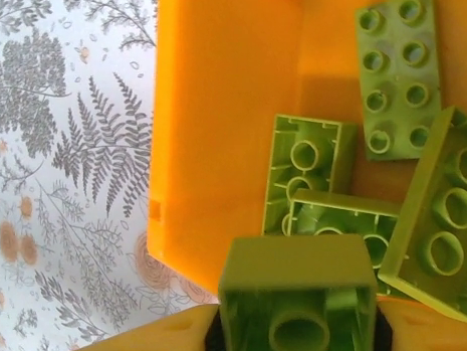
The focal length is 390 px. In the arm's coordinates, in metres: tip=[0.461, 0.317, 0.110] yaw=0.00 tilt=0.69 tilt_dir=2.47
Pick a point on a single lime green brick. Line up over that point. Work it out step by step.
Single lime green brick: at (296, 327)
Going straight down, the gripper lands at: (298, 320)
Error right in the picture: about 0.001 m
Error up in the picture: about -0.001 m
Picture right, in the arm's axes = (cos(yaw), sin(yaw)) = (cos(0.00), sin(0.00)) = (1.000, 0.000)
Picture up, in the arm's axes = (-sin(yaw), cos(yaw)) = (0.000, 1.000)
Move = error right * picture right + error up * picture up = 0.001 * (1.000, 0.000) + (-0.001) * (0.000, 1.000) = (0.001, -0.001) m
Goal = tip + move = (0.461, 0.317) + (0.001, -0.001) = (0.462, 0.316) m
Length of the move = sqrt(0.001^2 + (-0.001)^2) = 0.001 m
Lined up already (within 0.02 m)? 0.001 < 0.02, so yes
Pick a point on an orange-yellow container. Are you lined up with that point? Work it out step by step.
Orange-yellow container: at (220, 80)
Going straight down, the gripper lands at: (298, 320)
Error right in the picture: about -0.054 m
Error up in the picture: about 0.068 m
Picture right, in the arm's axes = (cos(yaw), sin(yaw)) = (cos(0.00), sin(0.00)) = (1.000, 0.000)
Picture up, in the arm's axes = (-sin(yaw), cos(yaw)) = (0.000, 1.000)
Move = error right * picture right + error up * picture up = -0.054 * (1.000, 0.000) + 0.068 * (0.000, 1.000) = (-0.054, 0.068) m
Goal = tip + move = (0.461, 0.317) + (-0.054, 0.068) = (0.407, 0.385) m
Length of the move = sqrt((-0.054)^2 + 0.068^2) = 0.087 m
Lined up (within 0.02 m)? 0.087 >= 0.02, so no
